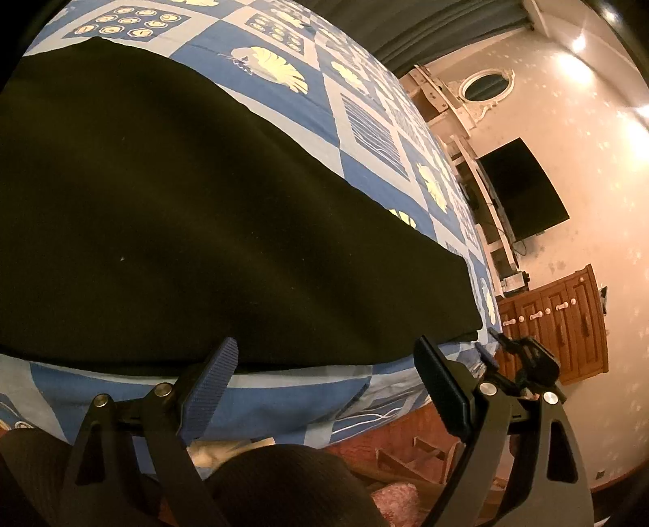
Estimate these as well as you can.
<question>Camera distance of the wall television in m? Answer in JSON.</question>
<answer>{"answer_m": 1.346}</answer>
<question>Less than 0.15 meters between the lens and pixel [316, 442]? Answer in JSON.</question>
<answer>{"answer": false}</answer>
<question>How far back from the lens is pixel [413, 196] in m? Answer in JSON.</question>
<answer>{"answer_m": 0.386}</answer>
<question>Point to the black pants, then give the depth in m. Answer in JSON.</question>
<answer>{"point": [194, 226], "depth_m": 0.120}</answer>
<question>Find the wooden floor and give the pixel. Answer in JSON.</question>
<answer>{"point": [405, 450]}</answer>
